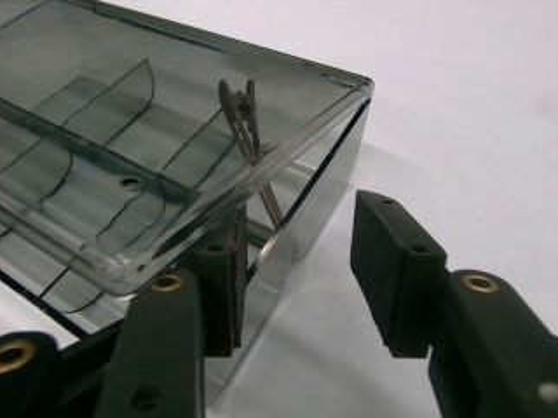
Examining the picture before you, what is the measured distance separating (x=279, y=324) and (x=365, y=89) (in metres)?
0.093

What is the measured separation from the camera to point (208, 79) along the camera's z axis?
0.180 m

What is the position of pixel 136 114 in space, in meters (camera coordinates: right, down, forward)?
(-0.078, -0.052, 0.205)

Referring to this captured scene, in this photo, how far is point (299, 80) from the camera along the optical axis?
15.4 cm

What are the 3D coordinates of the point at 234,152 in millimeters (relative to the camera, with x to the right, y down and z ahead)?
(-22, -28, 185)

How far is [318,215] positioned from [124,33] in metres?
0.136

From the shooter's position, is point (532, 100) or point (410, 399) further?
point (532, 100)

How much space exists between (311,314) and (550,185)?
125 millimetres

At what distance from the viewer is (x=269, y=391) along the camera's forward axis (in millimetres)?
124

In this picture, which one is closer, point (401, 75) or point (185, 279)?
point (185, 279)

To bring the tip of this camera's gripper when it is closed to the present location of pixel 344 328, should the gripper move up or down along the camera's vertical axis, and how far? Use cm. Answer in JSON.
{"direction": "down", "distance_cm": 3.6}

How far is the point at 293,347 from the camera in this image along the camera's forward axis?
5.22 inches

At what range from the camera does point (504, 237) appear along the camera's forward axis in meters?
0.157

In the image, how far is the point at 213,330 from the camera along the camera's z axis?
82mm

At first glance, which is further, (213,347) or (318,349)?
(318,349)

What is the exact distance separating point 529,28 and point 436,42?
0.211ft

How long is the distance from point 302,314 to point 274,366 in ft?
0.069

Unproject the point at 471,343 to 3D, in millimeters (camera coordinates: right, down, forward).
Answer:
(28, 20, 56)

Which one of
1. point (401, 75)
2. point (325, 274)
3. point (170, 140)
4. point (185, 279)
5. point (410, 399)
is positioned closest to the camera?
point (185, 279)

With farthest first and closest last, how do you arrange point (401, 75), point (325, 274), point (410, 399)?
point (401, 75) > point (325, 274) > point (410, 399)

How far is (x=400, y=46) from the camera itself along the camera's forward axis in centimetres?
24.1

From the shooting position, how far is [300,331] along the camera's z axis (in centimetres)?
13.6

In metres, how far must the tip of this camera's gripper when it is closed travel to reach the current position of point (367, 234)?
0.027

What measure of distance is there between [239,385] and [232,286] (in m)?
0.061

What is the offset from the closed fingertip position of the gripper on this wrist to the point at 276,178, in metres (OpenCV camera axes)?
(-0.007, -0.021, 0.065)

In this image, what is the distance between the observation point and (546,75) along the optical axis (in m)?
0.220

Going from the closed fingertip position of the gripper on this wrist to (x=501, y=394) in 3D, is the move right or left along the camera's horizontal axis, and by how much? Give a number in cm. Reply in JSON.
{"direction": "right", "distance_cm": 2.2}
